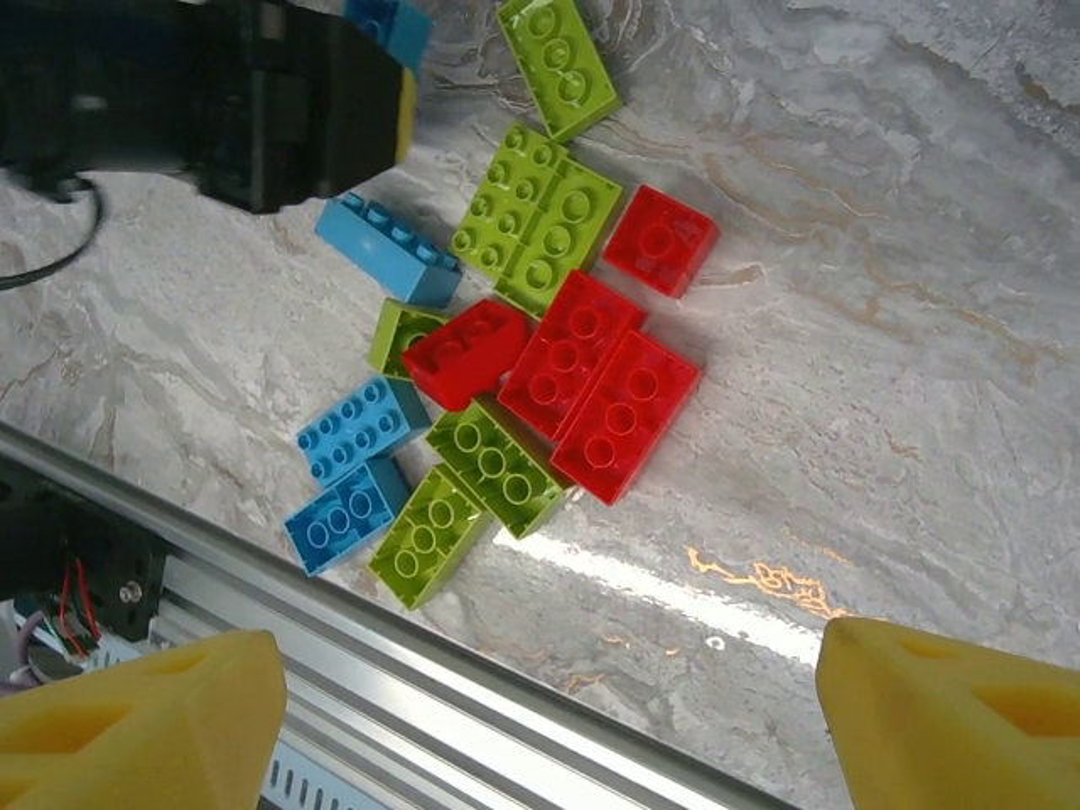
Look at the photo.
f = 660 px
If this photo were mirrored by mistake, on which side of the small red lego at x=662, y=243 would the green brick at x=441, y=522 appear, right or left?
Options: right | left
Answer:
right
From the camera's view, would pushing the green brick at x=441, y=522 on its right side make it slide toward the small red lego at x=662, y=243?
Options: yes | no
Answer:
no
